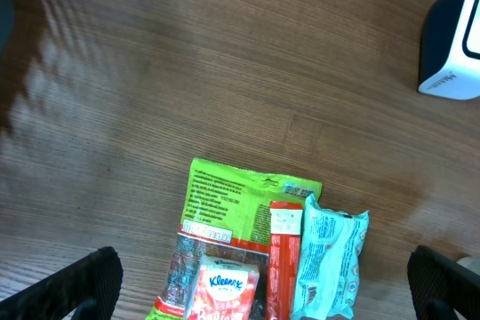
**Question:** If the camera photo were rotated 360 degrees, which side of the green packet at (x=231, y=192) would the pale teal plastic packet at (x=333, y=229) appear on: left or right?
**Answer:** right

**Question:** To crop the green packet at (x=231, y=192) out of this picture while leaving the pale teal plastic packet at (x=333, y=229) in, which edge, left or right, should the crop come from?
**Answer:** left

